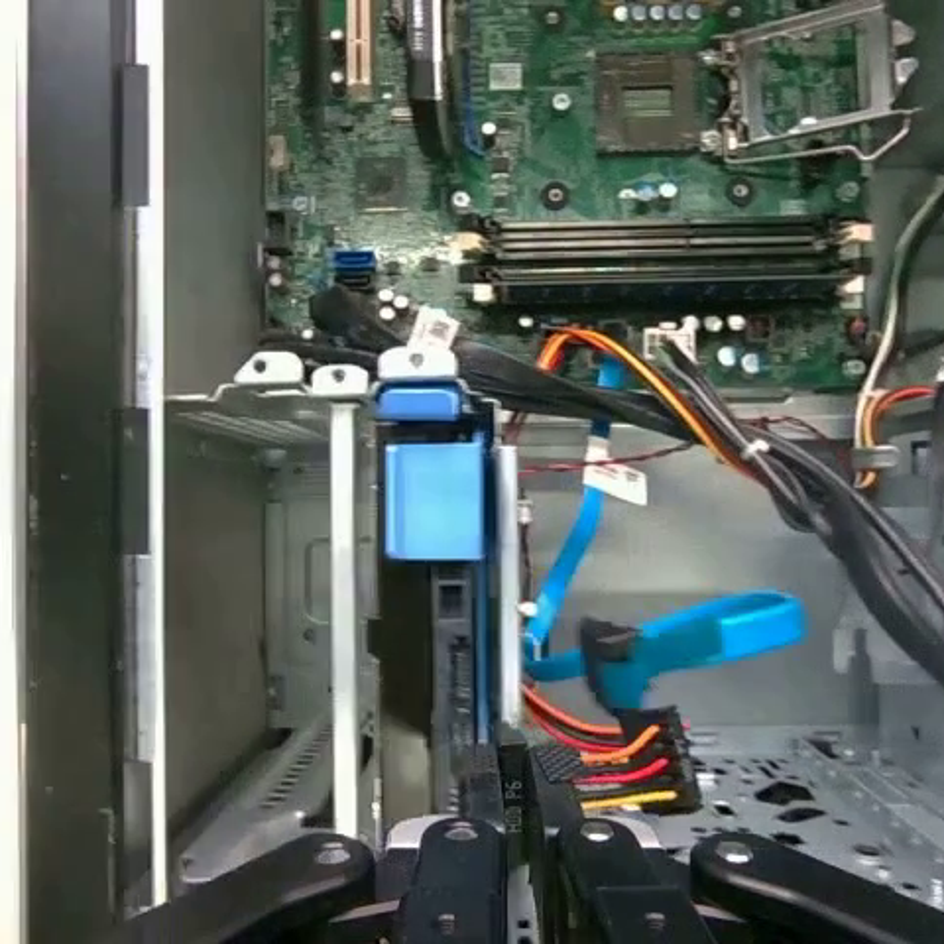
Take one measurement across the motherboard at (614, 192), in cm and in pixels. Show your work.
Real size ≈ 24.5 cm
Edge pixels: (265, 186), (865, 198)
Size in pixels = √((865 - 265)² + (198 - 186)²) = 600 px
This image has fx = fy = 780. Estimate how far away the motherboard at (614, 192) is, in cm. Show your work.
Distance = focal length × real size / size in pixels = 780 × 24.5 / 600 = 31.9 cm
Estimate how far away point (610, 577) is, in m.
0.331
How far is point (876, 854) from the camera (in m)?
0.226
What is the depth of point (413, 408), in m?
0.173
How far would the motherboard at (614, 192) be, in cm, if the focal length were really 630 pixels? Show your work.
Distance = focal length × real size / size in pixels = 630 × 24.5 / 600 = 25.7 cm
